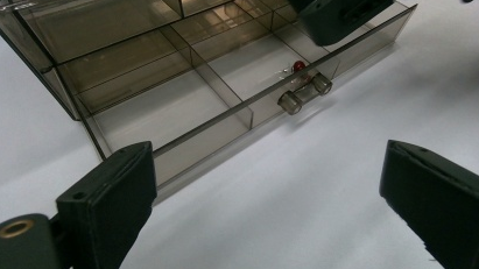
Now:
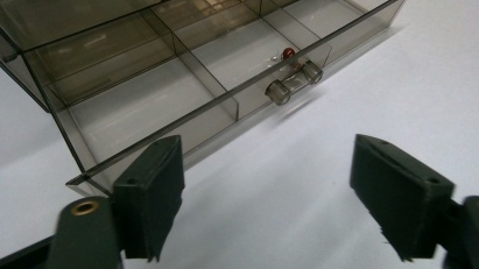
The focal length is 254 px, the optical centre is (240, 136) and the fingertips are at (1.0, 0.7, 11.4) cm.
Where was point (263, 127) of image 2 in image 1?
[276, 135]
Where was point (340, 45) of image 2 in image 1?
[348, 59]
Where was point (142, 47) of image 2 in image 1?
[161, 60]
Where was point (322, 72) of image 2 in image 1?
[331, 84]
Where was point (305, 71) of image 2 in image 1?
[315, 83]
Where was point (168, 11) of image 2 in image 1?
[186, 26]
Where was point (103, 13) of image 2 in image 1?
[127, 29]
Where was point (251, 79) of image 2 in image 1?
[264, 90]
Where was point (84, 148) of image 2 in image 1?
[108, 153]
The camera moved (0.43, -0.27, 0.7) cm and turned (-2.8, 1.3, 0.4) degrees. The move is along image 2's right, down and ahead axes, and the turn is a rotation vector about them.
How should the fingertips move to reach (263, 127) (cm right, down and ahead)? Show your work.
In image 1: (276, 135)
Lens distortion: small
Without the rotation = (276, 135) rotated by (2.8, -1.3, -0.4) degrees = (270, 122)
Disparity in x = 270 - 263 = 7 px, too small to triangulate
Estimated depth ≈ 14.3 cm
Right of the camera = (x - centre x) * depth / focal length = (263 - 240) * 14.3 / 254 = 1.3 cm
Down from the camera = (y - centre y) * depth / focal length = (127 - 136) * 14.3 / 254 = -0.5 cm
From the fingertips = (right, down, depth) - fingertips = (1.3, -0.5, 14.3) - (1.0, 0.7, 11.4) = (0.3, -1.2, 2.9) cm
Between the fingers? no
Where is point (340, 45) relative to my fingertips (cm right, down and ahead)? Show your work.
In image 1: (348, 59)
Lens distortion: small
Without the rotation = (348, 59) rotated by (2.8, -1.3, -0.4) degrees = (342, 45)
Disparity in x = 342 - 340 = 2 px, too small to triangulate
Estimated depth ≈ 15.8 cm
Right of the camera = (x - centre x) * depth / focal length = (340 - 240) * 15.8 / 254 = 6.2 cm
Down from the camera = (y - centre y) * depth / focal length = (45 - 136) * 15.8 / 254 = -5.7 cm
From the fingertips = (right, down, depth) - fingertips = (6.2, -5.7, 15.8) - (1.0, 0.7, 11.4) = (5.2, -6.4, 4.4) cm
Between the fingers? no
